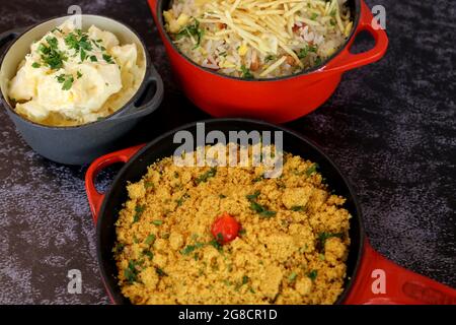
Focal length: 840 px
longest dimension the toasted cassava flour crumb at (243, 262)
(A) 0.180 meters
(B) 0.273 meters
(A)
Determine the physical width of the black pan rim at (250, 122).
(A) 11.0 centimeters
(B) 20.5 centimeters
(B)
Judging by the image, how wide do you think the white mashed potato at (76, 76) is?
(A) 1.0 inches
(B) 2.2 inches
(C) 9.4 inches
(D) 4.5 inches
(D)
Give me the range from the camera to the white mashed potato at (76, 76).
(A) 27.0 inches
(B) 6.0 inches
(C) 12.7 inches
(A)
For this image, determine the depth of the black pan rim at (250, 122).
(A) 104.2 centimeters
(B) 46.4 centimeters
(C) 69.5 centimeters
(C)
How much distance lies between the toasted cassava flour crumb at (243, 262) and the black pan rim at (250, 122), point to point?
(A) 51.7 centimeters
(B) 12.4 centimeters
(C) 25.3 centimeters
(B)
